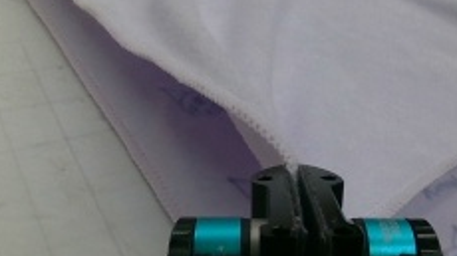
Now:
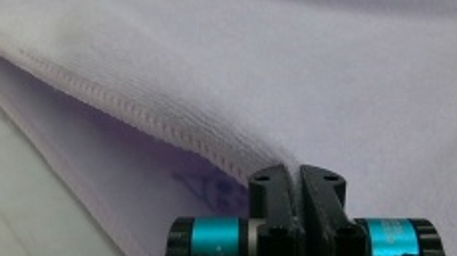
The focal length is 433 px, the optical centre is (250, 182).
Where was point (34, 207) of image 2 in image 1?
[115, 185]
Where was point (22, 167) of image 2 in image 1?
[111, 155]
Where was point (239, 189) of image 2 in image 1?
hidden
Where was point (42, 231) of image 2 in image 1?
[118, 204]
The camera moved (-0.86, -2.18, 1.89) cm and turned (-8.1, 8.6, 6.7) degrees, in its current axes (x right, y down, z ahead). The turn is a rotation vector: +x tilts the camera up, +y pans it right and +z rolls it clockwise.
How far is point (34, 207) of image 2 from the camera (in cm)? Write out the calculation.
Same point in image 1: (115, 185)
Lens distortion: small
Without the rotation = (115, 185) rotated by (8.1, -8.6, -6.7) degrees = (36, 143)
Parallax in y = 143 - 207 = -64 px
Pixels from centre = 143 - 182 = -39 px
Depth = (focal length * move down - pixels from centre * move ahead) / parallax = (433 * (-2.18) - (-39) * 1.89) / (-64) = (-943.94 - (-73.71)) / (-64) = -870.23 / (-64) = 13.6 cm
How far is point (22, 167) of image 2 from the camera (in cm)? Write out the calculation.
Same point in image 1: (111, 155)
Lens distortion: small
Without the rotation = (111, 155) rotated by (8.1, -8.6, -6.7) degrees = (26, 111)
Parallax in y = 111 - 167 = -56 px
Pixels from centre = 111 - 182 = -71 px
Depth = (focal length * move down - pixels from centre * move ahead) / parallax = (433 * (-2.18) - (-71) * 1.89) / (-56) = (-943.94 - (-134.19)) / (-56) = -809.75 / (-56) = 14.5 cm
